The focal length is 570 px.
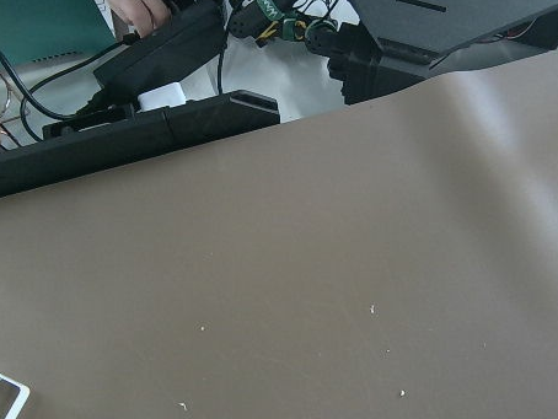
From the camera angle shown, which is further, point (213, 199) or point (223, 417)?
point (213, 199)

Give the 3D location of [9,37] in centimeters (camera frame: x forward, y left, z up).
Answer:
(68.3, 32.1, 20.5)

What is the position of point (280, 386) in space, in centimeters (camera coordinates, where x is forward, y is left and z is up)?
(47.2, -0.2, -14.5)

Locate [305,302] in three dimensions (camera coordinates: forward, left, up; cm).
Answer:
(49.8, -2.3, -8.1)

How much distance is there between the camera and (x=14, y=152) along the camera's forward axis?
51.5 centimetres

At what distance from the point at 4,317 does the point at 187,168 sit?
0.679 ft

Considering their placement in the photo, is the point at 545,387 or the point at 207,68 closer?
the point at 545,387

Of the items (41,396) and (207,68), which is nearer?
(41,396)

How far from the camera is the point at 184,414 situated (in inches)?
18.37

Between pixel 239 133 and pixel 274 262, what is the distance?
5.61 inches

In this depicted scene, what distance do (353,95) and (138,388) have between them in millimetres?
390

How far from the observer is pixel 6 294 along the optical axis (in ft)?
1.683

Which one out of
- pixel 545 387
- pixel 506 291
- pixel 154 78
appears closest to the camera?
pixel 545 387

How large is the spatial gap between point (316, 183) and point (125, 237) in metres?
0.184

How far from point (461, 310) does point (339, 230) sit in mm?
126

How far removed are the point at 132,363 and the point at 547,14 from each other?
576mm

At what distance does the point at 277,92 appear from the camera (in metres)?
0.707

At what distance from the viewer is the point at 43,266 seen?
1.712ft

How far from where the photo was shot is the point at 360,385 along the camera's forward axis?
0.469 metres

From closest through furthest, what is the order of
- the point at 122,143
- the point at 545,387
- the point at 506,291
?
the point at 545,387 → the point at 506,291 → the point at 122,143

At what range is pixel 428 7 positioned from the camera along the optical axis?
0.594m

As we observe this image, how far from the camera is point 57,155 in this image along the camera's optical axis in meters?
0.526

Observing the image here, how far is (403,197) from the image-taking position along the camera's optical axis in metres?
0.533
